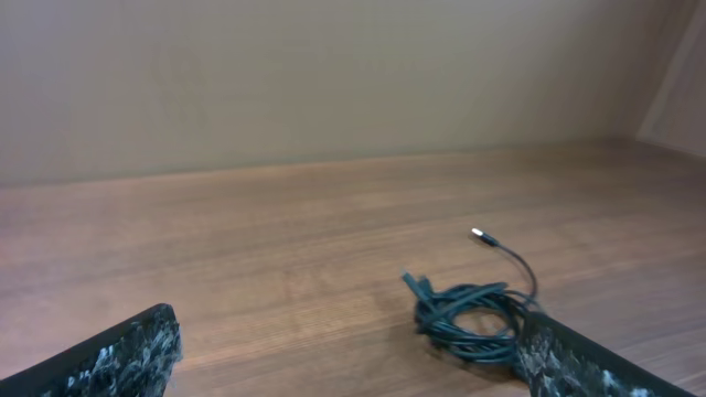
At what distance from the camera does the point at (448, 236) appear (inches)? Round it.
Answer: The depth is 18 in.
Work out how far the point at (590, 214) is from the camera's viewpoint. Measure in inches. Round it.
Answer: It's roughly 21 in from the lens.
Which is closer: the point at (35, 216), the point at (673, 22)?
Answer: Looks like the point at (35, 216).
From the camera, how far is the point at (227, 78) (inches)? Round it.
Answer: That's 22 in.
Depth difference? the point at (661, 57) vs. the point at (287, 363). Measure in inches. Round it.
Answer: Looks like 21 in.
